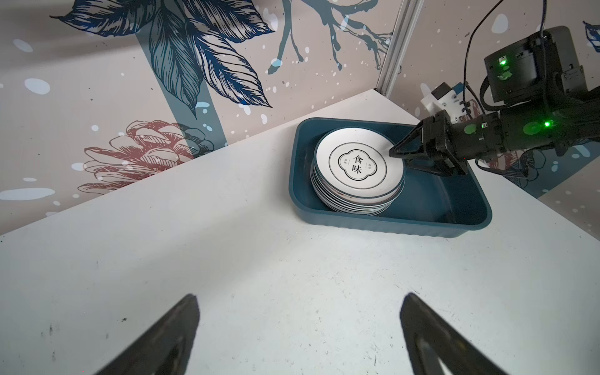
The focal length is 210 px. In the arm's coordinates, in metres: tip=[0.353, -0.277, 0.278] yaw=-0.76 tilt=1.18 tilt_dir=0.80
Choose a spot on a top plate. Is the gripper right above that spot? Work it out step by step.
Top plate: pixel (357, 169)
Where the gripper would land: (292, 354)
Offset right in the image ≈ 0.130 m
Offset up in the image ≈ 0.280 m
Image right, in the arm's axes = (cos(yaw), sin(yaw)) = (cos(-0.76), sin(-0.76)) = (0.725, -0.689)
Image up, in the arm's axes = (-sin(yaw), cos(yaw)) = (0.689, 0.725)
Move = offset right × image right + offset up × image up = 0.130 × (0.725, -0.689) + 0.280 × (0.689, 0.725) = (0.287, 0.113) m
Goal = tip + move = (0.353, -0.277) + (0.287, 0.113) = (0.640, -0.164) m
Distance to move = √(0.287² + 0.113²) = 0.308 m
Lined up (within 0.02 m)? 0.308 ≥ 0.02, so no
